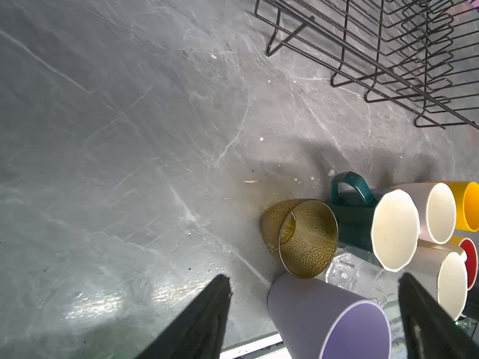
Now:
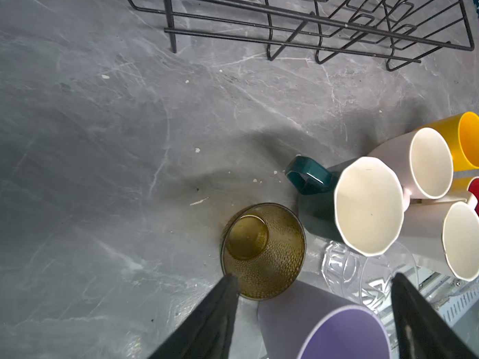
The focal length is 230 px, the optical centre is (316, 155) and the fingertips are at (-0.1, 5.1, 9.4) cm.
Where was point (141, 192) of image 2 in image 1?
[212, 157]
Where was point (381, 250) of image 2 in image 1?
[396, 268]
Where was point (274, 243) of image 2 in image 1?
[300, 237]
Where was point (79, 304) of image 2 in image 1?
[141, 233]
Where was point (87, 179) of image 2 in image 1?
[177, 132]
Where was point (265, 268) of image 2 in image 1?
[291, 256]
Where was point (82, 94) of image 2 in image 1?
[194, 64]
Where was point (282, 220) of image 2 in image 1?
[317, 219]
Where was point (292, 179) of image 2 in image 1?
[332, 188]
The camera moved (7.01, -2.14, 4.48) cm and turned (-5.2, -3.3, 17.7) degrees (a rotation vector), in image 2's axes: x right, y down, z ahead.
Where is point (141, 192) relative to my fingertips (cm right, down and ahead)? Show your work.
Same point in image 1: (212, 157)
Lens distortion: small
With the camera's turn undone = (212, 157) rotated by (5.2, 3.3, -17.7) degrees = (230, 165)
Disparity in x = 230 - 141 = 89 px
Pixels from centre = 230 - 316 = -86 px
Depth = (focal length * move right - pixels from centre * move ahead) / disparity = (230 * 7.01 - (-86) * 4.48) / 89 = (1612.3 - (-385.28)) / 89 = 1997.58 / 89 = 22.4 cm
Right of the camera ≈ -17.0 cm
Down from the camera ≈ 3.4 cm
Offset = (right, down, depth) - fingertips = (-17.0, 3.4, 22.4) - (-0.1, 5.1, 9.4) = (-16.9, -1.7, 13.0) cm
Would closing now pinch that exact spot? no
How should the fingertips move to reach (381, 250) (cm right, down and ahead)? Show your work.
Same point in image 1: (396, 268)
Lens distortion: small
With the camera's turn undone = (396, 268) rotated by (5.2, 3.3, -17.7) degrees = (435, 215)
Disparity in x = 435 - 381 = 54 px
Pixels from centre = 435 - 316 = 119 px
Depth = (focal length * move right - pixels from centre * move ahead) / disparity = (230 * 7.01 - 119 * 4.48) / 54 = (1612.3 - 533.12) / 54 = 1079.18 / 54 = 20.0 cm
Right of the camera ≈ 5.7 cm
Down from the camera ≈ 7.8 cm
Offset = (right, down, depth) - fingertips = (5.7, 7.8, 20.0) - (-0.1, 5.1, 9.4) = (5.8, 2.7, 10.6) cm
Would closing now pinch that exact spot? no
